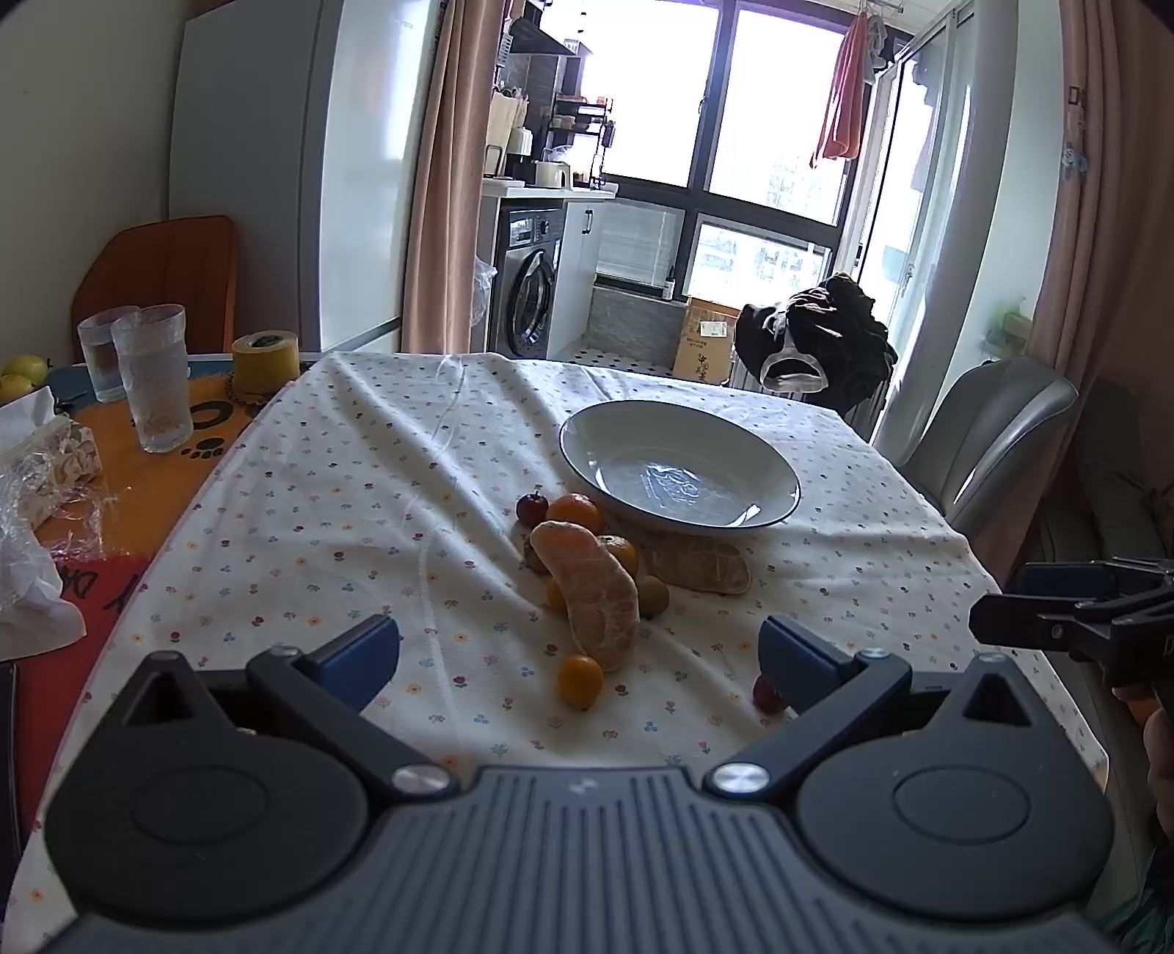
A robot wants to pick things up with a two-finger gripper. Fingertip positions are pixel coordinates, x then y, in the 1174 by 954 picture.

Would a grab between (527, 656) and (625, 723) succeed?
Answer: Yes

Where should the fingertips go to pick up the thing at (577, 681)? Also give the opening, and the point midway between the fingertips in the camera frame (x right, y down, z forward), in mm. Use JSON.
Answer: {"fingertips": [[536, 678], [617, 697]], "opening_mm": 45, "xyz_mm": [-2, 105, 277]}

